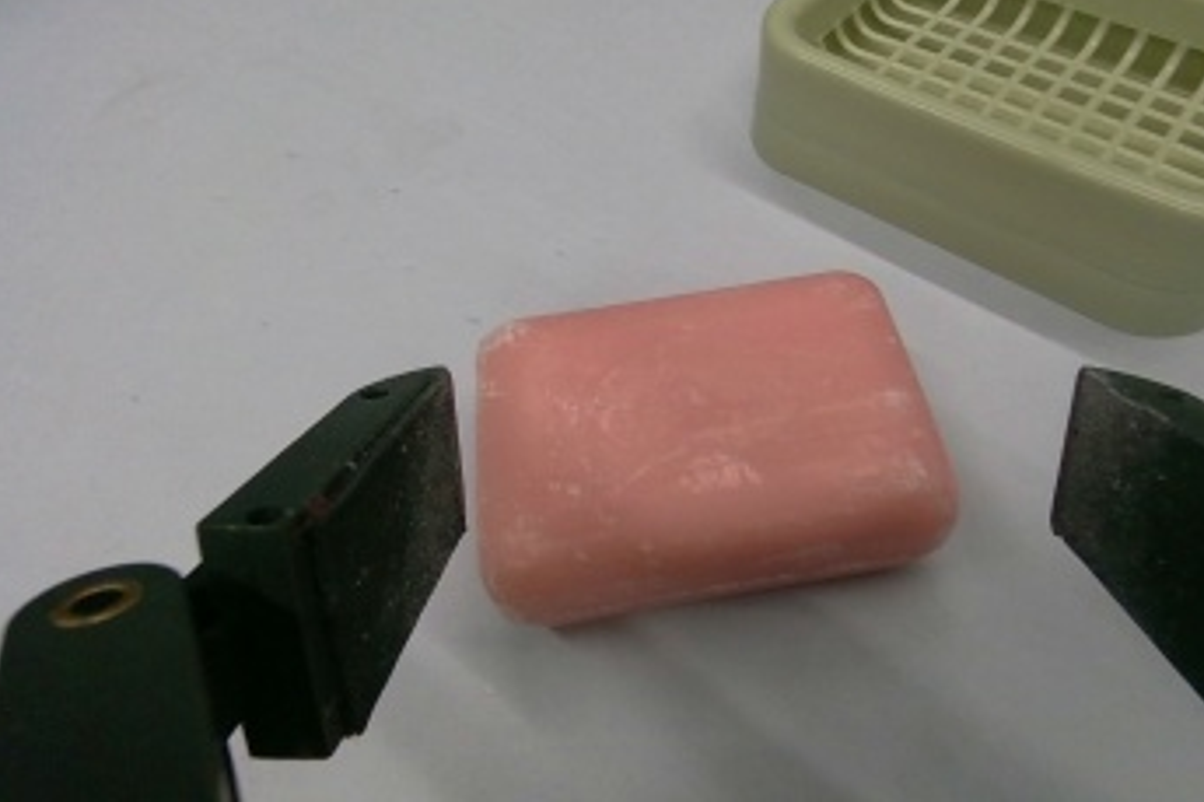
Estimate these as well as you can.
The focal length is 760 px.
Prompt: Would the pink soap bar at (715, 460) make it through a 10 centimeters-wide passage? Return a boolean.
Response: true

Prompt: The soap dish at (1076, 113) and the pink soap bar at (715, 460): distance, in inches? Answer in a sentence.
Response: Going straight from the soap dish at (1076, 113) to the pink soap bar at (715, 460) covers 5.2 inches.

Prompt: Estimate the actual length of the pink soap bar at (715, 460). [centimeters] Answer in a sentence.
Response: Taking its longest dimension, the pink soap bar at (715, 460) measures about 7.4 centimeters.

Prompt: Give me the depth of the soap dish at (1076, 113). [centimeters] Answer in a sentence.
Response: The camera sees the soap dish at (1076, 113) at a depth of 18.3 centimeters.

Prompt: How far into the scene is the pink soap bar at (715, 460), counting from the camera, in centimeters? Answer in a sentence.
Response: In this image, the depth of the pink soap bar at (715, 460) is roughly 12.0 centimeters.

